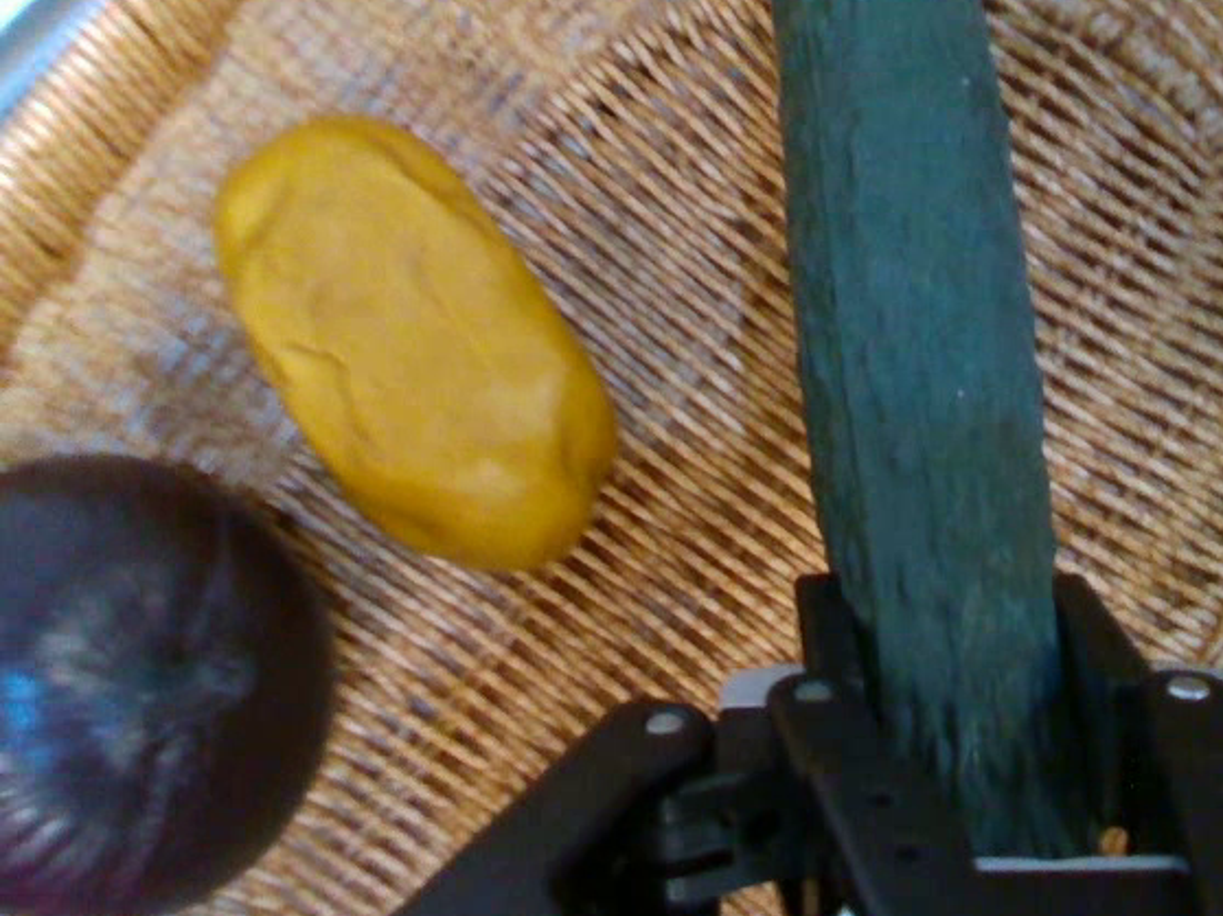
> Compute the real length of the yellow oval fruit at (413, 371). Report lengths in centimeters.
9.1 cm
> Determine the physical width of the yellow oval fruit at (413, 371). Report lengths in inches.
1.9 in
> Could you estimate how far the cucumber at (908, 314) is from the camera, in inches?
6.3 in
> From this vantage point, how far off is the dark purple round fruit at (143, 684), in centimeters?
21.4 cm
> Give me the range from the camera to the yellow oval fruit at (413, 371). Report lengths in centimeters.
22.7 cm
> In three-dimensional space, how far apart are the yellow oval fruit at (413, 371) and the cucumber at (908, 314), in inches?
3.9 in
